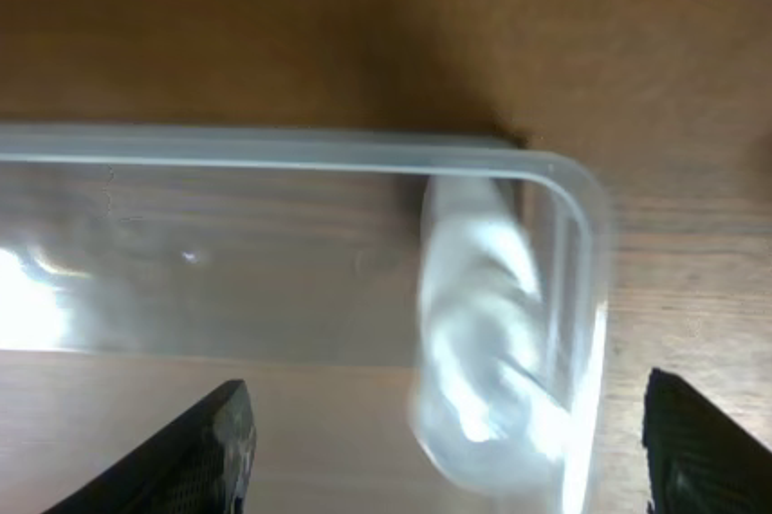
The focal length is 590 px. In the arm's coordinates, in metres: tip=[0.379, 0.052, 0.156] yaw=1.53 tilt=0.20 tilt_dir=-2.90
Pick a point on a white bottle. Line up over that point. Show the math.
White bottle: at (475, 325)
Where the gripper would land: (439, 286)
Gap right in the picture ~ 0.009 m
Gap up in the picture ~ -0.007 m
Picture right, in the arm's axes = (cos(yaw), sin(yaw)) = (cos(1.53), sin(1.53)) = (0.041, 0.999)
Picture up, in the arm's axes = (-sin(yaw), cos(yaw)) = (-0.999, 0.041)
Move = gap right * picture right + gap up * picture up = 0.009 * (0.041, 0.999) + (-0.007) * (-0.999, 0.041) = (0.007, 0.009) m
Goal = tip + move = (0.379, 0.052) + (0.007, 0.009) = (0.386, 0.061) m
Distance to move = sqrt(0.007**2 + 0.009**2) = 0.011 m
Already lined up (within 0.02 m)? 0.011 < 0.02, so yes
